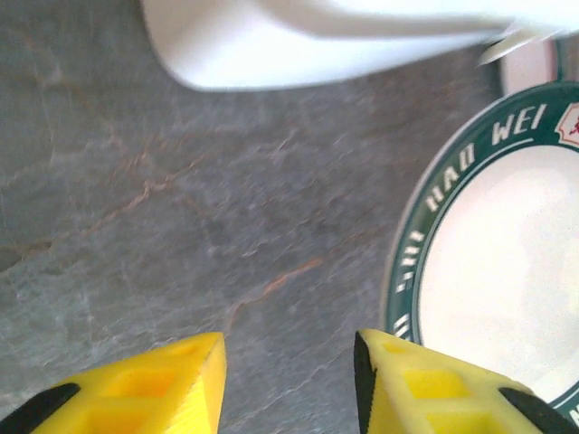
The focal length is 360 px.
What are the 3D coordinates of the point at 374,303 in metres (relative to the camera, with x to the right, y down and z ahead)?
(0.077, 0.074, 0.309)

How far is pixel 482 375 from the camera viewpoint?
0.218 ft

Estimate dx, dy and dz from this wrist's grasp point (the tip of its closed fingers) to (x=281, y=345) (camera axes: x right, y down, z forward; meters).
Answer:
(-0.004, 0.057, 0.160)

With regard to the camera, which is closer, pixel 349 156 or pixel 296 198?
pixel 296 198

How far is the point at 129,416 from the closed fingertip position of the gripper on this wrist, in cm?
4.4

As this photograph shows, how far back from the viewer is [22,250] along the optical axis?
16.5 centimetres

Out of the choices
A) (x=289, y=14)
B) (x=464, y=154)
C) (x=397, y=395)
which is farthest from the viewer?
(x=464, y=154)

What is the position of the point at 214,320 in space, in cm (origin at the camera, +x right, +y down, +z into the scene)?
(-4.4, 6.5, 22.4)

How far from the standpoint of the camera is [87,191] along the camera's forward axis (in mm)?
180

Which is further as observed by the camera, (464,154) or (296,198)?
(296,198)

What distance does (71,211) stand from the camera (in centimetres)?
17.6

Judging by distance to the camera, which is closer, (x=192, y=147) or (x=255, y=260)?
(x=192, y=147)

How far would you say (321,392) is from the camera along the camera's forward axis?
0.278 m

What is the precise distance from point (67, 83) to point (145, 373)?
0.526 ft

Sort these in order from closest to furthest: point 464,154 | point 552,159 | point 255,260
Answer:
point 464,154, point 552,159, point 255,260

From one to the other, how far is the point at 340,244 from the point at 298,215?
0.049m

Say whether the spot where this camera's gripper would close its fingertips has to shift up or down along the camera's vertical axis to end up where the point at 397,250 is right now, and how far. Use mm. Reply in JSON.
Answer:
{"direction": "up", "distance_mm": 22}

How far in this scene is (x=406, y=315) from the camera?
0.143 m

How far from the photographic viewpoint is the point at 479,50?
38.8 cm

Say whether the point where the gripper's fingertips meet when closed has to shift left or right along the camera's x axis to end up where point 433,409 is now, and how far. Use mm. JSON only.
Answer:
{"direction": "right", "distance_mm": 23}

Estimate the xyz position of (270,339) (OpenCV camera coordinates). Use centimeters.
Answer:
(-1.0, 8.5, 24.9)

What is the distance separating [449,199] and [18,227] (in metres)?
0.192

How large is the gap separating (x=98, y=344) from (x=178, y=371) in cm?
14.3

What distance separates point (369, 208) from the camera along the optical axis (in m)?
0.299

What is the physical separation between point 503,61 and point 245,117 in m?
0.348

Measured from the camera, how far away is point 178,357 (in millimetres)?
77

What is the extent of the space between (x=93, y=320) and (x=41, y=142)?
92mm
